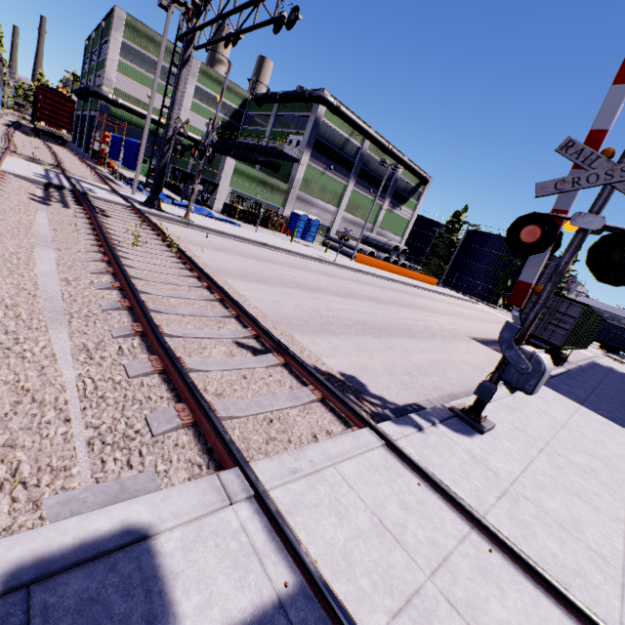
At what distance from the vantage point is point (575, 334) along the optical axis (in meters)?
16.1

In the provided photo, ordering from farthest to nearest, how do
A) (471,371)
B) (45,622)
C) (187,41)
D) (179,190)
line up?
(179,190) → (187,41) → (471,371) → (45,622)

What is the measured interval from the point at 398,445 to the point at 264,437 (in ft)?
5.77

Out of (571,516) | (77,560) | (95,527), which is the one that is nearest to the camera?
(77,560)

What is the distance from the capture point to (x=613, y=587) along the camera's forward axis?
331 cm

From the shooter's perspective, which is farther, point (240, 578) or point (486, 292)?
point (486, 292)

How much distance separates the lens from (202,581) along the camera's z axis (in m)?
2.04

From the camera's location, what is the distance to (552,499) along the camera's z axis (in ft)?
14.6

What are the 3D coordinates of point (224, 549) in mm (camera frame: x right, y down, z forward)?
(-641, 1718, 2268)

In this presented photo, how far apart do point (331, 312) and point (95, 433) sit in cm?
840

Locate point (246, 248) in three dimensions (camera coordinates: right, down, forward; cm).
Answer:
(-359, -349, 1703)

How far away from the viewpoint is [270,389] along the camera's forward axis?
475 cm

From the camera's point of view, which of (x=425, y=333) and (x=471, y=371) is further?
(x=425, y=333)

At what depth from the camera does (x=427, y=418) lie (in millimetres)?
5324

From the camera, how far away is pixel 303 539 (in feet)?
8.38

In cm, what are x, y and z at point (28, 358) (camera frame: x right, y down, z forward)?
(-329, 54, 362)

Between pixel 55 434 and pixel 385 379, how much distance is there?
578 cm

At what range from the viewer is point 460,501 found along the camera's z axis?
3506 mm

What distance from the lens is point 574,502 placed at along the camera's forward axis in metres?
4.59

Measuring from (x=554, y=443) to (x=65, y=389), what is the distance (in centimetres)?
841

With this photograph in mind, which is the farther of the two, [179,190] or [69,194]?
[179,190]

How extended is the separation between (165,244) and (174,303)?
4984 mm

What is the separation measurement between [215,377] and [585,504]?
579cm
